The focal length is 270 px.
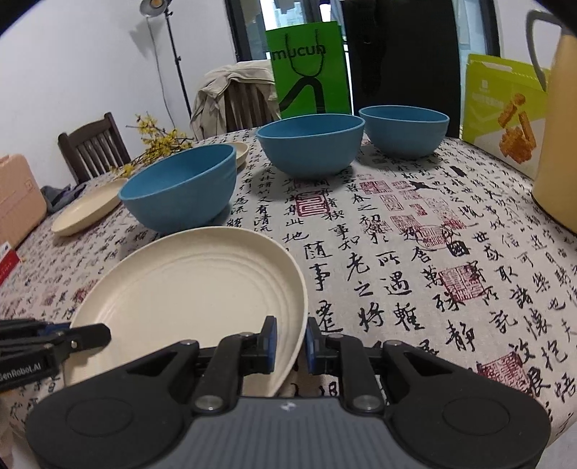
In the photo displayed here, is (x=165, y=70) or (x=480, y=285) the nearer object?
(x=480, y=285)

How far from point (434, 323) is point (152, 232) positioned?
0.34 m

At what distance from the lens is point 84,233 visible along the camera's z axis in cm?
38.9

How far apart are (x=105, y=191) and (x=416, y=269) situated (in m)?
0.65

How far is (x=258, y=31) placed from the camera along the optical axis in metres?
1.56

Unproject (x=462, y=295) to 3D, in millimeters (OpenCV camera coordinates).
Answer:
(135, 27, 176)

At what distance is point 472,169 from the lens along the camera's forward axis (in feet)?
1.12

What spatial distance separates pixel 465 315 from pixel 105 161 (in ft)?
4.81

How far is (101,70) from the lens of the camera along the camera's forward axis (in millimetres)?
914

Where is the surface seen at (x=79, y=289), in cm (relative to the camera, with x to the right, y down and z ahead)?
(-26.5, 3.6, 26.1)

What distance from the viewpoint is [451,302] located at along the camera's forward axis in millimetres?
174

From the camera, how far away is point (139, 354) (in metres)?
0.16

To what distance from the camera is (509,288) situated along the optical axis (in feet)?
0.55

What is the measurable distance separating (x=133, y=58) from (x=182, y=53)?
1.162 feet

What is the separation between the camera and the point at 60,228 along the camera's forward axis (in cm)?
41.0

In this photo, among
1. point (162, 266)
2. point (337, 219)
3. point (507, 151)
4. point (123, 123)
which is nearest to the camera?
point (162, 266)

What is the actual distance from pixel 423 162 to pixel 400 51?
298 mm

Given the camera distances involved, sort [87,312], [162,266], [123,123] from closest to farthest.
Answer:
[87,312] < [162,266] < [123,123]

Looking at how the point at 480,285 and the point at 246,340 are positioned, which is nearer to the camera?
the point at 246,340

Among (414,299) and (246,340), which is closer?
(246,340)

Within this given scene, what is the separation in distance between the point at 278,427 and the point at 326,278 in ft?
0.57

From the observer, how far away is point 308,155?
1.014 ft

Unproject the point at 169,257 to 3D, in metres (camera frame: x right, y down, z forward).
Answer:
(-0.108, -0.003, 0.226)
